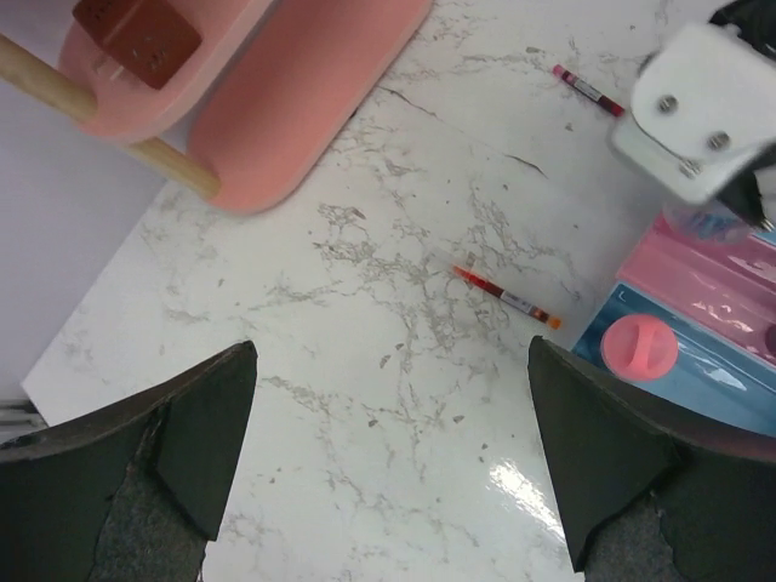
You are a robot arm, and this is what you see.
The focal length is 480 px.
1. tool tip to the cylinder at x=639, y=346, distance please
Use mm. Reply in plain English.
Right now, the cylinder at x=639, y=346 is 200 mm from the gripper tips.
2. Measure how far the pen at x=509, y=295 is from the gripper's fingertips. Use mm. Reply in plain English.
The Euclidean distance from the gripper fingertips to the pen at x=509, y=295 is 314 mm.
